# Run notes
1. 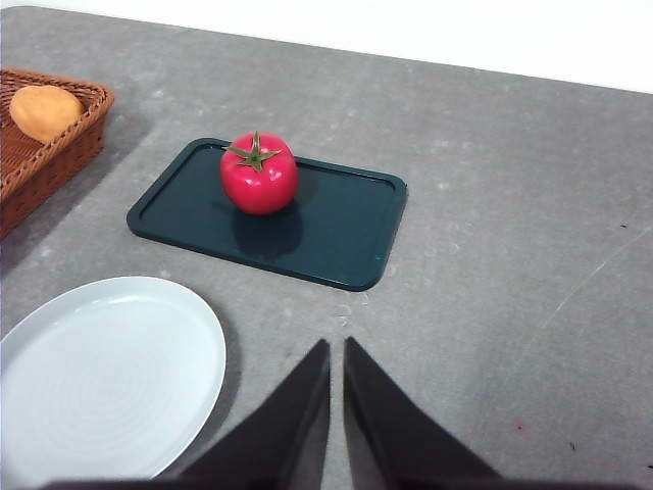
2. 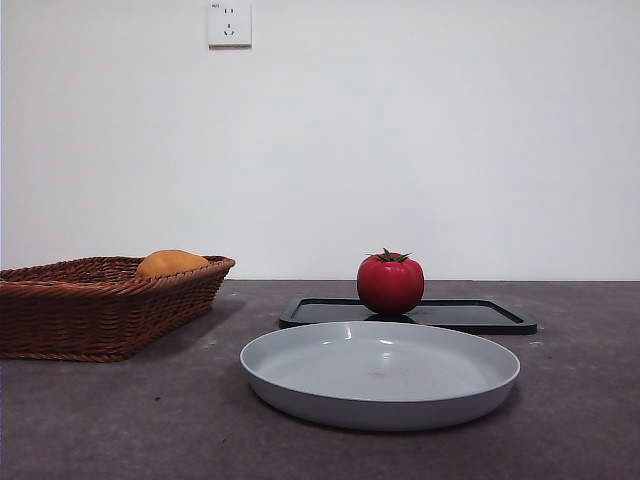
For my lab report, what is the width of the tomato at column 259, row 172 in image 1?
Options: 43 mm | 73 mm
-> 73 mm
